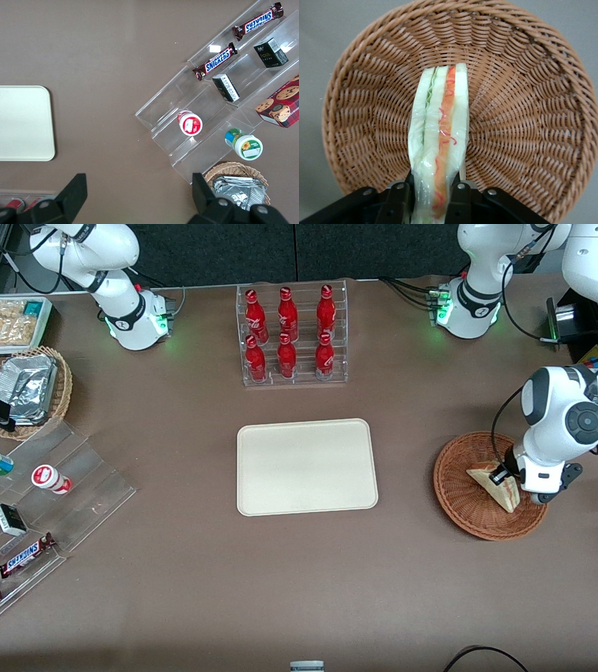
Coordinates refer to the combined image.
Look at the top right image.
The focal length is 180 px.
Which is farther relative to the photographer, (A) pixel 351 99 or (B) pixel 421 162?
(A) pixel 351 99

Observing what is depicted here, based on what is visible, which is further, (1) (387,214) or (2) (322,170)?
(2) (322,170)

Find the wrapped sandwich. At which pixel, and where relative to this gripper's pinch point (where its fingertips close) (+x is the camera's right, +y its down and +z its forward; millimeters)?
(441,135), offset (6, -35, -16)

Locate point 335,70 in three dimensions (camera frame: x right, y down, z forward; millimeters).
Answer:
(-117, -46, 185)

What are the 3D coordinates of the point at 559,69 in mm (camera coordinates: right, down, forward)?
(104, -43, 172)

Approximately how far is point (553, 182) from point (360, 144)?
238 millimetres

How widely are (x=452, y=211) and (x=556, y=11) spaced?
23.9 centimetres

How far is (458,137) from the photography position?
0.148m

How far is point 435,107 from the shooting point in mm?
159

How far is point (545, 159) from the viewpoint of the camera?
0.720ft

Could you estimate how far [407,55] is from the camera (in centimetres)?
21.4

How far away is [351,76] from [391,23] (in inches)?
2.87

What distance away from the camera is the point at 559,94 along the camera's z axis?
18.9 cm

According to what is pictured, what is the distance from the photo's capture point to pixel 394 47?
19.7cm

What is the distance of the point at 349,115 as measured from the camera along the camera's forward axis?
0.701 feet

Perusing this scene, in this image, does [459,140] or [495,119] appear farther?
[495,119]

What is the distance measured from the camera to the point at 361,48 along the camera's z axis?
0.580 ft

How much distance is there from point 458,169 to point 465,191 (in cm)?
2.8
